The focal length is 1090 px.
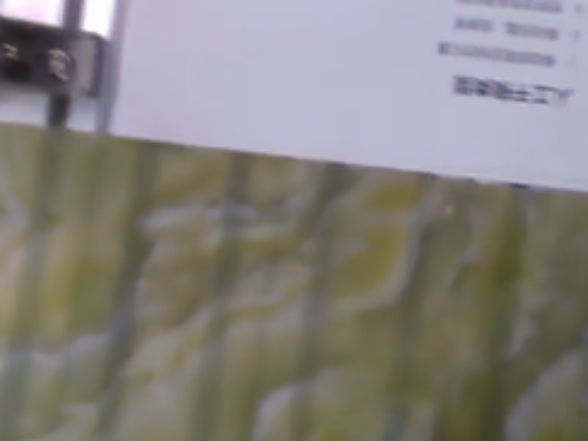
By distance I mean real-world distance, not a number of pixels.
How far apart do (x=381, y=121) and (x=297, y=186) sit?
0.04 metres

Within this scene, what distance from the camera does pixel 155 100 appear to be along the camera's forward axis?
0.47 metres

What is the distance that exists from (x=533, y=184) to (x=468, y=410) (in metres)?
0.10

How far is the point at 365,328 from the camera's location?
0.46 metres

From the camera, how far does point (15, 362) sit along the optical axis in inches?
18.85

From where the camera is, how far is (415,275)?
0.46 m

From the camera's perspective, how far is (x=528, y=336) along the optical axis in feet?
1.48

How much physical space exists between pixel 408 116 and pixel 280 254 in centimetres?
7.9

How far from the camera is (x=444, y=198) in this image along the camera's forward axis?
17.97 inches

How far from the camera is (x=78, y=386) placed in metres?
0.47

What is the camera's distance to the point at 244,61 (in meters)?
0.47

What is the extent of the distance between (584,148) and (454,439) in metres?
0.13

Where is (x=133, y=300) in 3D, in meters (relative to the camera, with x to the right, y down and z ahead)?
(-0.066, 0.033, 0.473)

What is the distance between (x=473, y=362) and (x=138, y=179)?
0.529ft

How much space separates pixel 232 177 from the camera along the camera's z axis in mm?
469

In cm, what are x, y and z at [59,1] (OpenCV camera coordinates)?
(-9.9, -9.4, 48.0)

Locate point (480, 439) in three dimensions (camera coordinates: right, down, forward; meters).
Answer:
(0.078, 0.092, 0.452)

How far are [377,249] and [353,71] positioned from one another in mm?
77
